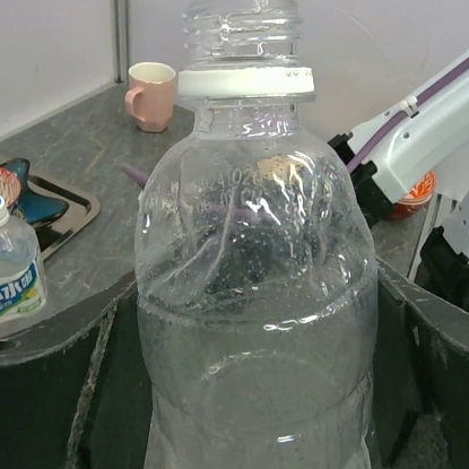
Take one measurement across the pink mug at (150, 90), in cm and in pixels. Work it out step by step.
Physical size ≈ 12.6 cm
Edges: (150, 62), (150, 131)
Size in pixels = 131 − 62 = 69 px
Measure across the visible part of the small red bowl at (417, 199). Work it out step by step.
Physical size ≈ 9.2 cm
Edges: (396, 218), (435, 180)
Size in pixels = √((435 − 396)² + (218 − 180)²) = 54 px
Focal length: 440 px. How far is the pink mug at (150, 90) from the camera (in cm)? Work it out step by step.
Distance from the camera = focal length × physical size / size in pixels = 440 × 12.6 / 69 = 80.3 cm
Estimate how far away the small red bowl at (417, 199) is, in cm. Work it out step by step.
Distance from the camera = focal length × physical size / size in pixels = 440 × 9.2 / 54 = 75.0 cm
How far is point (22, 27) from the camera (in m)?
0.74
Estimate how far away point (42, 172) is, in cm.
71.0
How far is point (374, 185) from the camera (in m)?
0.37
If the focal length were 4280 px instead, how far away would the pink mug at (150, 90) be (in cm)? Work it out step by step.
Distance from the camera = focal length × physical size / size in pixels = 4280 × 12.6 / 69 = 781.6 cm
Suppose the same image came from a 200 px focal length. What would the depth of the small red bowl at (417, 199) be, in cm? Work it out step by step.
Distance from the camera = focal length × physical size / size in pixels = 200 × 9.2 / 54 = 34.1 cm
